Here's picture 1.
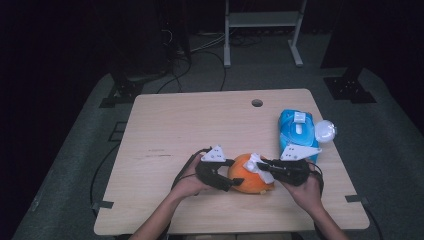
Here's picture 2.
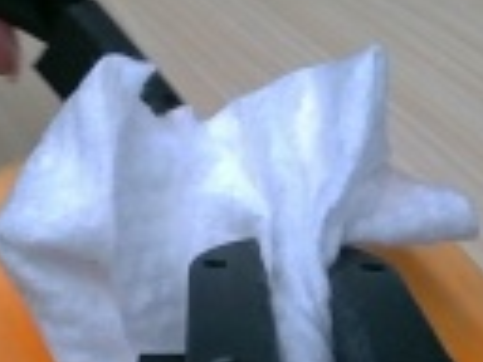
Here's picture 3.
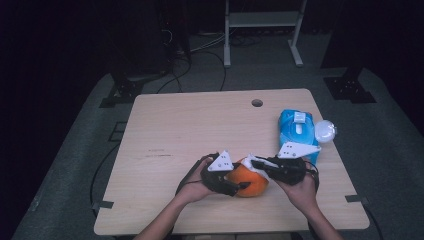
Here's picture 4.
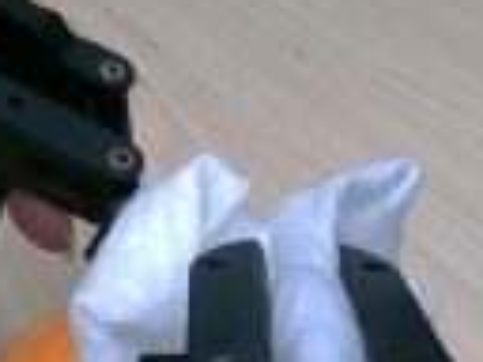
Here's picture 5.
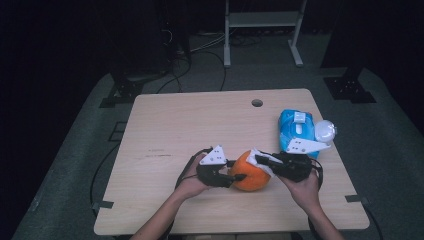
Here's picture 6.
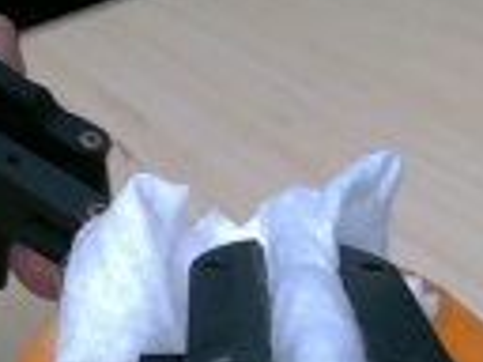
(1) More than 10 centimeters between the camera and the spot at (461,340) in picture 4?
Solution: Yes.
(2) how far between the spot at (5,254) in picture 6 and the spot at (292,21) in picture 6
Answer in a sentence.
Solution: A string stretched from the spot at (5,254) in picture 6 to the spot at (292,21) in picture 6 would measure 38.8 centimeters.
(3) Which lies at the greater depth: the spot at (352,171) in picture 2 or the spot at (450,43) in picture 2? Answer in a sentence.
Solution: Of the pair the spot at (352,171) in picture 2 and the spot at (450,43) in picture 2, the one farther out is the spot at (450,43) in picture 2.
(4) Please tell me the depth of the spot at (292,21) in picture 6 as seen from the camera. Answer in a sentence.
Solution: From the lens, the spot at (292,21) in picture 6 is about 56.6 centimeters away.
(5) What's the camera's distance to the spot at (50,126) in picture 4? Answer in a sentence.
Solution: From where the picture was taken, the spot at (50,126) in picture 4 is about 16.3 centimeters away.
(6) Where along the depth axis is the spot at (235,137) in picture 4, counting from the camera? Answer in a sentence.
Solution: From the look of it, the spot at (235,137) in picture 4 is 38.0 centimeters from the camera.
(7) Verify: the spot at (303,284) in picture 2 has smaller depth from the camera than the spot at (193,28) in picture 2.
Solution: Yes.
